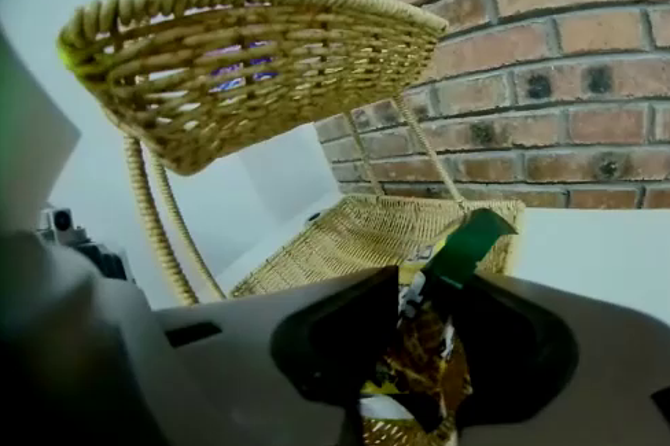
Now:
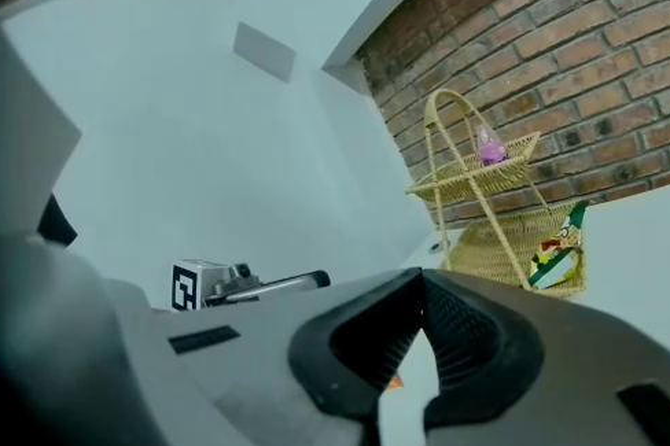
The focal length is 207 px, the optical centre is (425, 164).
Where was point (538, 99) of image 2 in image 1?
[491, 5]
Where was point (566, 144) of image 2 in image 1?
[525, 94]
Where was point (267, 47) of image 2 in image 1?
out of view
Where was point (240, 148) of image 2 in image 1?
hidden
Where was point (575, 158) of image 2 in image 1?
[537, 122]
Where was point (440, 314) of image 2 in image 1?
on the gripper
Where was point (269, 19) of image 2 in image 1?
out of view
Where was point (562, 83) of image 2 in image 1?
out of view
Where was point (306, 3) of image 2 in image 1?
out of view
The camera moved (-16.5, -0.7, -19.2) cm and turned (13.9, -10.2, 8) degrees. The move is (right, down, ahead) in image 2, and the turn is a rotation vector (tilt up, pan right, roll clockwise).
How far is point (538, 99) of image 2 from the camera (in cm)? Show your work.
In image 1: (491, 5)
Lens distortion: too large to triangulate
Depth ≈ 44.5 cm
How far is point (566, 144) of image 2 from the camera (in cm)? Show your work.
In image 1: (525, 94)
Lens distortion: too large to triangulate
Depth ≈ 43.9 cm
